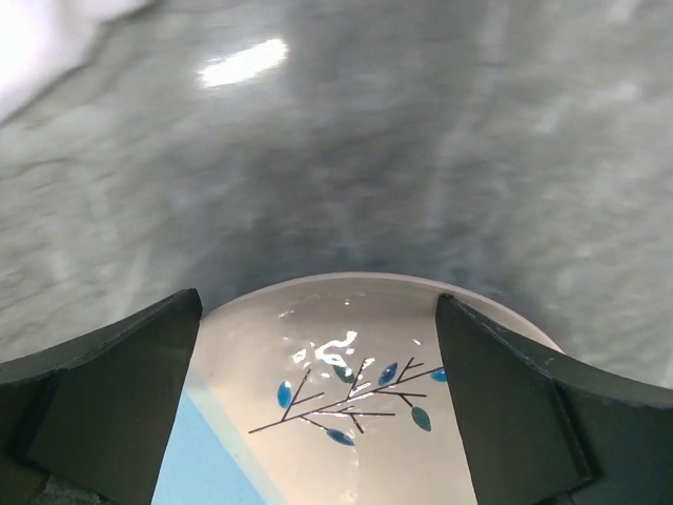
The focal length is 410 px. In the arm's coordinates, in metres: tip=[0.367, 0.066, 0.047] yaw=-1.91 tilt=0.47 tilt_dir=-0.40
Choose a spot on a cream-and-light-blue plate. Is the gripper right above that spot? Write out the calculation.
Cream-and-light-blue plate: at (337, 346)
Going straight down, the gripper lands at: (319, 293)
Gap right in the image ~ 0.007 m
Gap up in the image ~ -0.023 m
Image right, in the arm's axes = (cos(yaw), sin(yaw)) = (cos(-1.91), sin(-1.91)) = (-0.333, -0.943)
Image up, in the arm's axes = (-sin(yaw), cos(yaw)) = (0.943, -0.333)
Move = gap right * image right + gap up * image up = 0.007 * (-0.333, -0.943) + (-0.023) * (0.943, -0.333) = (-0.024, 0.001) m
Target = tip + move = (0.367, 0.066) + (-0.024, 0.001) = (0.343, 0.067) m
Length of the move = sqrt((-0.024)**2 + 0.001**2) = 0.024 m
Lined up (within 0.02 m)? 0.024 >= 0.02, so no
